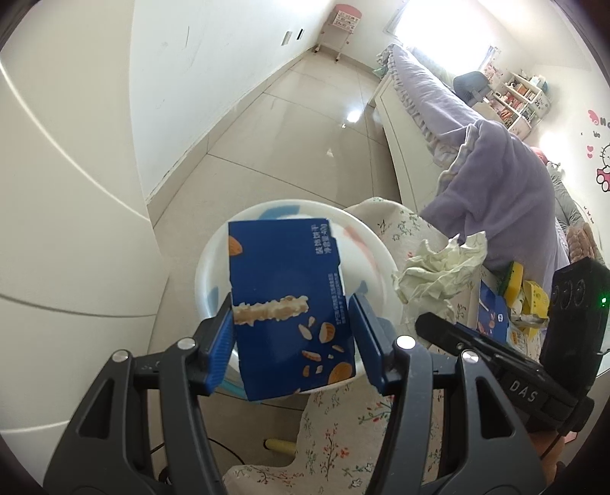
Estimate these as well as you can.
**Which object has the greater depth, pixel <193, 308> or pixel <325, 404>?**
Pixel <193, 308>

**Looking at this photo, what's the depth of pixel <439, 392>, in centimetres?**
16.6 centimetres

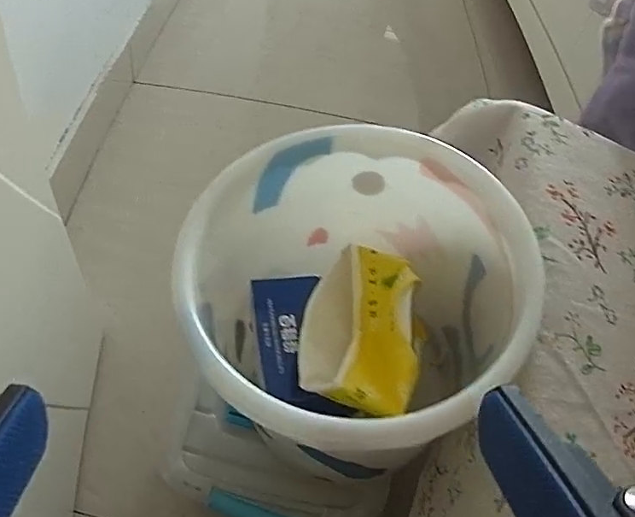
**Which object has the greater depth, pixel <515, 41> or pixel <232, 191>?**
Pixel <515, 41>

**Looking at this photo, what's the depth of pixel <523, 472>, in centimetres?**
8.8 centimetres

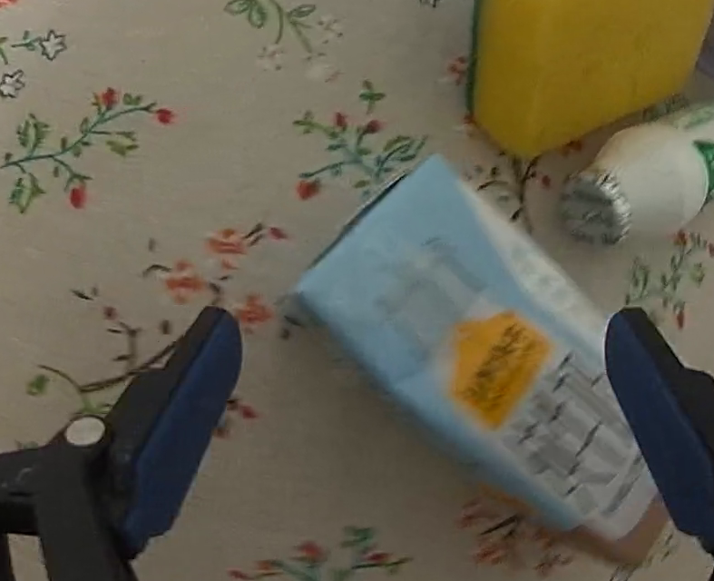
**Which object has the greater depth, pixel <327, 270> or pixel <154, 251>?**
Pixel <154, 251>

**Looking at this photo, what's the depth of pixel <503, 556>, in centimetres?**
15.4 centimetres

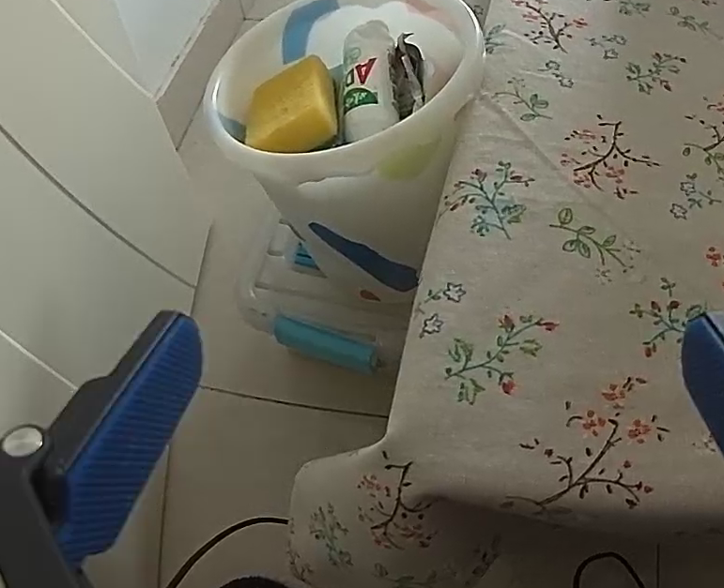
**Which object has the greater depth, pixel <538, 475> or pixel <581, 59>?**
Pixel <581, 59>

**Looking at this photo, what's the depth of pixel <365, 16>, in centimetres?**
39.9 centimetres

